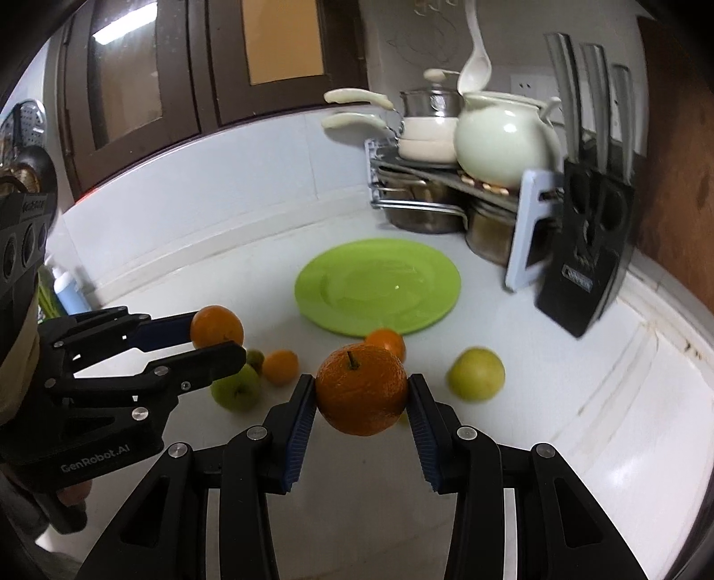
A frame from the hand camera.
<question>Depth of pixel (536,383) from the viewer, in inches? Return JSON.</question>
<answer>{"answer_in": 9.1}</answer>
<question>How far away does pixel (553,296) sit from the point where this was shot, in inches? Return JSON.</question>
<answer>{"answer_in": 11.2}</answer>
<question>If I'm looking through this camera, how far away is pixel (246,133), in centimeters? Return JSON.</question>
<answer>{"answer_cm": 43.1}</answer>
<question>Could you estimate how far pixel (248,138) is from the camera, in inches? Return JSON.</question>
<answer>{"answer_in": 17.2}</answer>
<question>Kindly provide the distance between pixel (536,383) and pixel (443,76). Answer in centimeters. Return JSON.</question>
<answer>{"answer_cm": 50.5}</answer>
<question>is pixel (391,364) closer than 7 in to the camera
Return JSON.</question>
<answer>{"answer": true}</answer>
